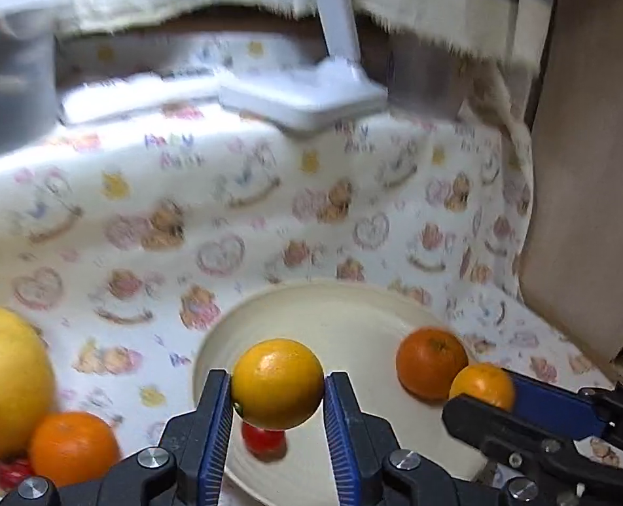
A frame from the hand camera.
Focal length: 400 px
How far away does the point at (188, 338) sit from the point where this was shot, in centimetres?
27.8 cm

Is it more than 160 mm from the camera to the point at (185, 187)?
yes

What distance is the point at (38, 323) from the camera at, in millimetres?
230 mm

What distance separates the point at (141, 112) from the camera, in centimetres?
24.3 cm

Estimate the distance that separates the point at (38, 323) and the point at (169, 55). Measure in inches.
9.3 in

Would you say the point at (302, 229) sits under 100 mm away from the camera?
no

